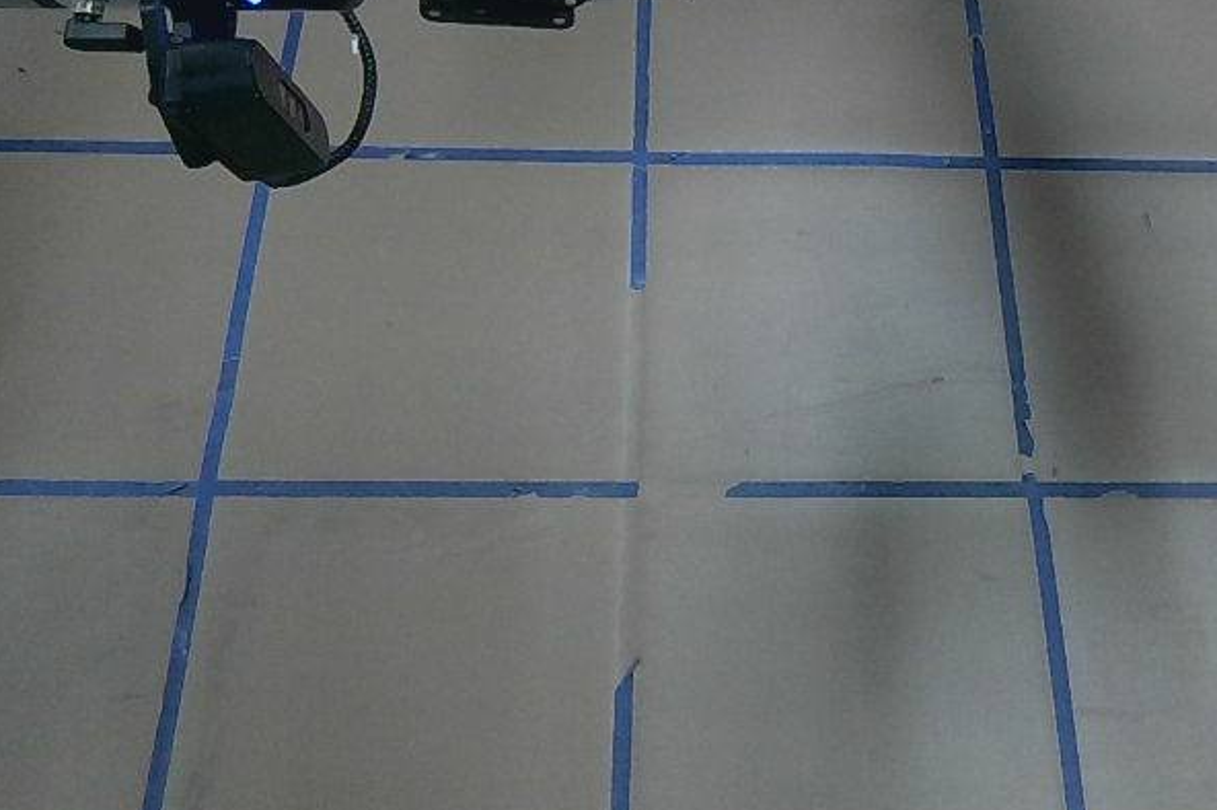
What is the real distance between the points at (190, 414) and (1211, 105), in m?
0.712
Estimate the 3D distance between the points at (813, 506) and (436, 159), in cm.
34.5
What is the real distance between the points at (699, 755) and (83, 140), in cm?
57.1
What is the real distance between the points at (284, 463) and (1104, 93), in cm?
60.5
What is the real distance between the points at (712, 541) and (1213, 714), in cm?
29.8
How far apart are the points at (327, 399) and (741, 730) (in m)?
0.317
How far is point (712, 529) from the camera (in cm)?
83.7
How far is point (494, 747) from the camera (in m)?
0.774
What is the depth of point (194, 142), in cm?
46.6
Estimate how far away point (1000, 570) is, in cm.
83.3
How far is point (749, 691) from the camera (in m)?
0.797
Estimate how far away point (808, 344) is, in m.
0.906
